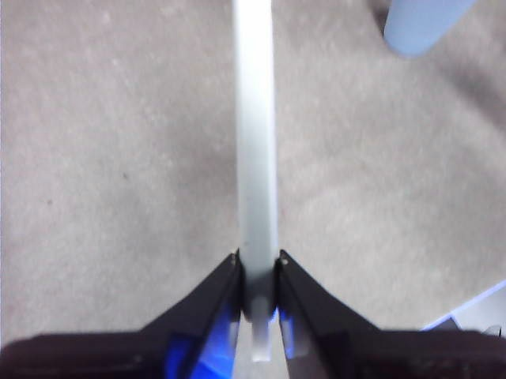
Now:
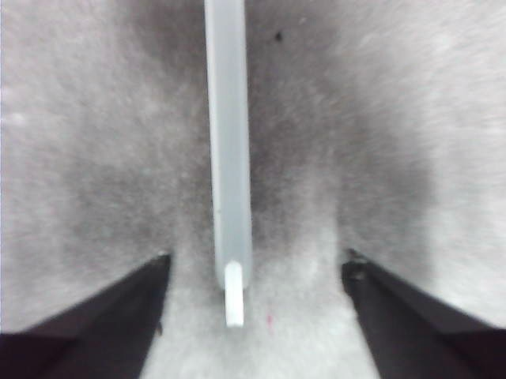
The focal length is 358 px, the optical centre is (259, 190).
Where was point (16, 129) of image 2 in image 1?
[168, 167]
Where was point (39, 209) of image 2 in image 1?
[183, 193]
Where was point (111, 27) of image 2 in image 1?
[195, 124]
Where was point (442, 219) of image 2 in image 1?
[338, 160]
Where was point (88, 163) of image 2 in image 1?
[197, 173]
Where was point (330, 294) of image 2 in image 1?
[303, 198]
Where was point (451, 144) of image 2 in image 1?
[332, 132]
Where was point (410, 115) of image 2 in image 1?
[313, 126]
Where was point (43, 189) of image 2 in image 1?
[182, 186]
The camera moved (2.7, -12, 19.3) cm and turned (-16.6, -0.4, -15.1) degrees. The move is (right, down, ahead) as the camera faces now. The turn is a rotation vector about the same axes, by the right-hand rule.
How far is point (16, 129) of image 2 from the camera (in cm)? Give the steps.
In image 1: (168, 167)
Lens distortion: small
With the camera's turn undone = (168, 167) rotated by (16.6, 0.4, 15.1) degrees = (188, 34)
Parallax in x = 188 − 16 = 172 px
Pixels from centre = 188 − 259 = -71 px
Depth = (focal length × move right − pixels from centre × move ahead) ÷ parallax = (358 × 2.7 − (-71) × 19.3) ÷ 172 = (966.6 − (-1370.3)) ÷ 172 = 2336.9 ÷ 172 = 13.6 cm
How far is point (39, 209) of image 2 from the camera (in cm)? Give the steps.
In image 1: (183, 193)
Lens distortion: small
With the camera's turn undone = (183, 193) rotated by (16.6, 0.4, 15.1) degrees = (198, 67)
Parallax in x = 198 − 39 = 159 px
Pixels from centre = 198 − 259 = -61 px
Depth = (focal length × move right − pixels from centre × move ahead) ÷ parallax = (358 × 2.7 − (-61) × 19.3) ÷ 159 = (966.6 − (-1177.3)) ÷ 159 = 2143.9 ÷ 159 = 13.5 cm
